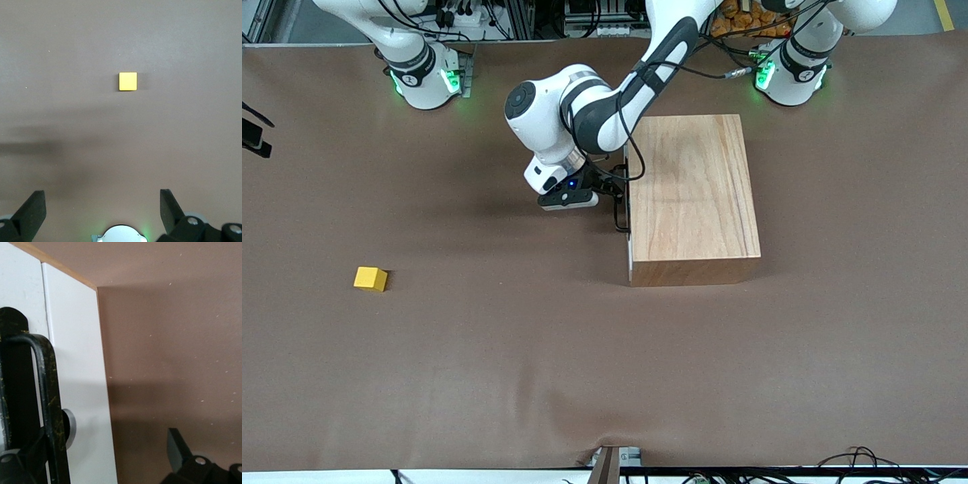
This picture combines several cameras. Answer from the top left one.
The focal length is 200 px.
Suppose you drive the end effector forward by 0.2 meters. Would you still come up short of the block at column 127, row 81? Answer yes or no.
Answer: Yes
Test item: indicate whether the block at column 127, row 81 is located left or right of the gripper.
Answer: I'd say right.
